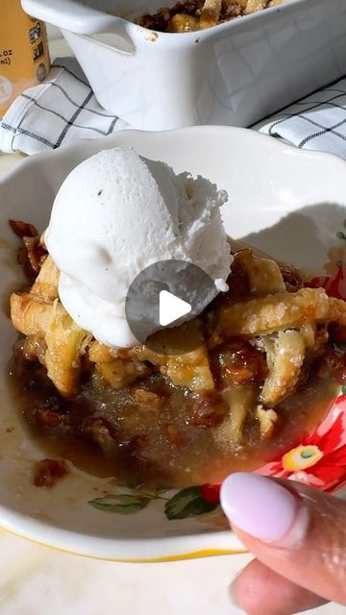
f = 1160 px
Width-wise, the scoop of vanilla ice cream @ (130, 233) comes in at 59 mm.
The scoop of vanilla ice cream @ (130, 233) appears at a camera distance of 360 mm.
